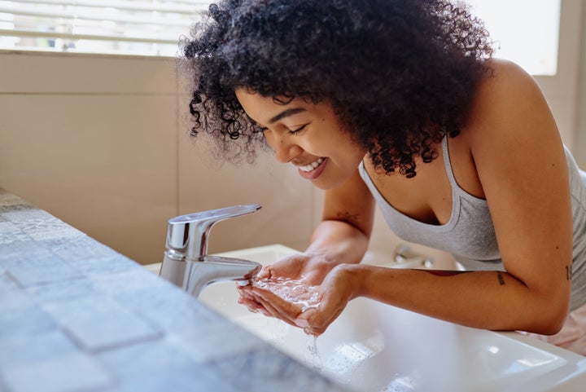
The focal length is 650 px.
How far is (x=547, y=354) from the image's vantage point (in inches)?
31.2

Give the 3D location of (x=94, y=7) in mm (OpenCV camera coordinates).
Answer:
(-367, -346, 1201)

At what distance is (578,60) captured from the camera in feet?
6.26

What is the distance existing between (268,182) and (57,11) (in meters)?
0.54

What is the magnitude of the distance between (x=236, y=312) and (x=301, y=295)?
0.22m

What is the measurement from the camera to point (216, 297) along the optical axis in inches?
45.9

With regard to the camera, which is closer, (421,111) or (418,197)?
(421,111)

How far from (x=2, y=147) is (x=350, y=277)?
0.64m

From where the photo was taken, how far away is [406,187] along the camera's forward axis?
1136 millimetres

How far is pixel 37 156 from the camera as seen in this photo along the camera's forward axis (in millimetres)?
1145

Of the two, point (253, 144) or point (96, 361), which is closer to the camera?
point (96, 361)

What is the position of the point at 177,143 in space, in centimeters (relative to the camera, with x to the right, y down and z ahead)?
(-23, -10, 129)

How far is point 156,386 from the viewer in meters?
0.38

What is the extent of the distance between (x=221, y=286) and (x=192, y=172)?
0.87ft

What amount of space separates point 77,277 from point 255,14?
0.43m

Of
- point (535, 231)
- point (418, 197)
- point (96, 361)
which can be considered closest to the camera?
point (96, 361)

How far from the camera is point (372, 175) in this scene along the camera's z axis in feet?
3.87

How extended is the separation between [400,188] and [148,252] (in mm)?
515

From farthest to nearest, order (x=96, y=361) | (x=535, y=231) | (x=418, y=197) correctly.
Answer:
(x=418, y=197)
(x=535, y=231)
(x=96, y=361)

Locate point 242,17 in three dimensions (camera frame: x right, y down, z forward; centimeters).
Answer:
(-7, -23, 85)

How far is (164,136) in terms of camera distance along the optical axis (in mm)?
1270

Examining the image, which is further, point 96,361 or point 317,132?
point 317,132

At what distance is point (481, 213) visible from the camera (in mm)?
1002
